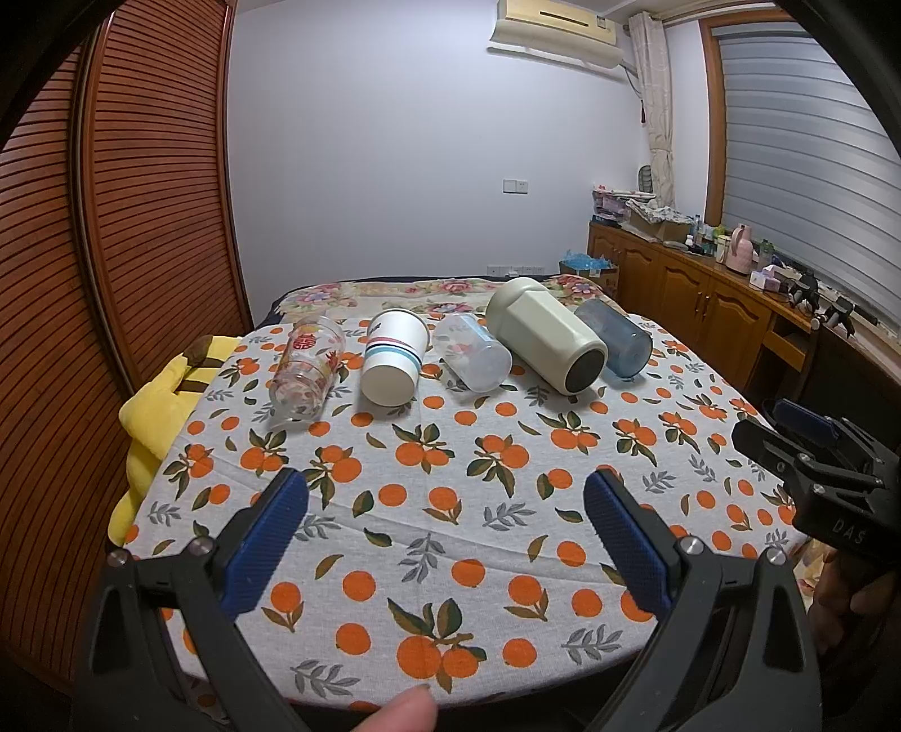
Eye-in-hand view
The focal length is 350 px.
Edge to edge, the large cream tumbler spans 7.2 centimetres.
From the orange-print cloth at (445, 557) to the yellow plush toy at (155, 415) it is 49.0 centimetres.
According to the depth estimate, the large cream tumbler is 35.6 centimetres from the camera.
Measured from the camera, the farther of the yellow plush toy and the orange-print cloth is the yellow plush toy.
